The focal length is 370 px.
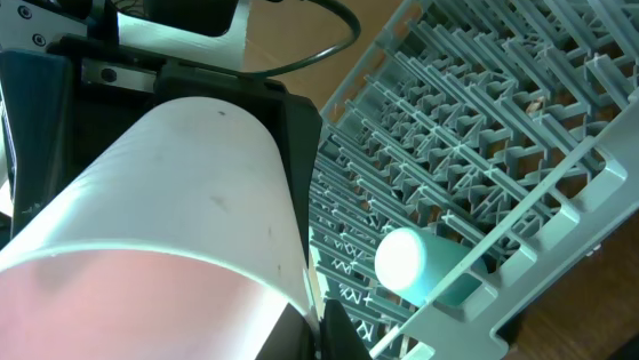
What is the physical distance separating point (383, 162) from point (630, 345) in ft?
1.282

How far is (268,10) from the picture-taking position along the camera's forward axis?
0.790 meters

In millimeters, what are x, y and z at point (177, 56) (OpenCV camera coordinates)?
(-62, -54, 161)

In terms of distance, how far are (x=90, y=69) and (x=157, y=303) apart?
96 mm

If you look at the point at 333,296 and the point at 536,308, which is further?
the point at 333,296

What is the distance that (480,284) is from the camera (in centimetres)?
29.7

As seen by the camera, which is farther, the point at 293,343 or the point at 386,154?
the point at 386,154

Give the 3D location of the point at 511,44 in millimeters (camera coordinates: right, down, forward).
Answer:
(195, -138, 377)

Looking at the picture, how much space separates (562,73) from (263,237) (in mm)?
358

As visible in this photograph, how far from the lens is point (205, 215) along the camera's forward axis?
8.3 cm

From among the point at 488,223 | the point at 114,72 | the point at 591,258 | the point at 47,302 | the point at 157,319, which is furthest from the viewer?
the point at 488,223

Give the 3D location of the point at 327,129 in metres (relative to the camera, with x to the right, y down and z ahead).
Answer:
(0.014, -0.091, 0.677)

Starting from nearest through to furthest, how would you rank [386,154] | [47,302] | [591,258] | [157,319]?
[47,302]
[157,319]
[591,258]
[386,154]

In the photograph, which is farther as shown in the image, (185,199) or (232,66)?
(232,66)

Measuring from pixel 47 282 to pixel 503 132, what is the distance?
44.0cm

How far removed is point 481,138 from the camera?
0.445 metres

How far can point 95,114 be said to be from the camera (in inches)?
6.16

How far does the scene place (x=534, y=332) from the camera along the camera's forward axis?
304 mm

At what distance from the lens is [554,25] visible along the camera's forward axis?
42.1 centimetres

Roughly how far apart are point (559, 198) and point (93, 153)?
0.923ft

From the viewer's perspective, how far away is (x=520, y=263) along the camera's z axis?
277 millimetres

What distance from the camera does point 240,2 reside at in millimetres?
143

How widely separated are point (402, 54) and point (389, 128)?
128 mm
